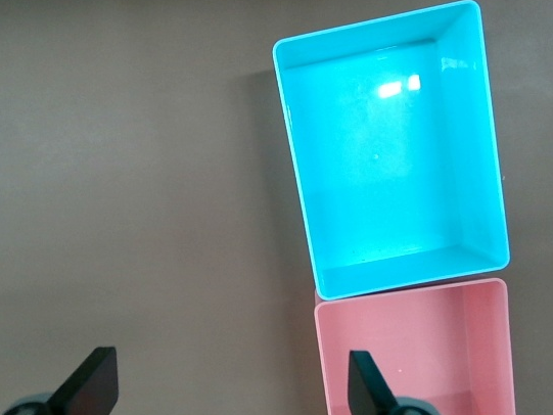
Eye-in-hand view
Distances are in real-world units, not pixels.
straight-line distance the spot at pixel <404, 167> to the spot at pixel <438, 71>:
14 cm
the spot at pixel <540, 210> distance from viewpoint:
58 cm
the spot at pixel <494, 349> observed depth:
54 cm
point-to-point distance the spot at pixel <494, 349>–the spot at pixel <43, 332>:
66 cm
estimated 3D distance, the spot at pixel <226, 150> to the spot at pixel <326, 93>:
16 cm
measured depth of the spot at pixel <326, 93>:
57 cm
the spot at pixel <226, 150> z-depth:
57 cm
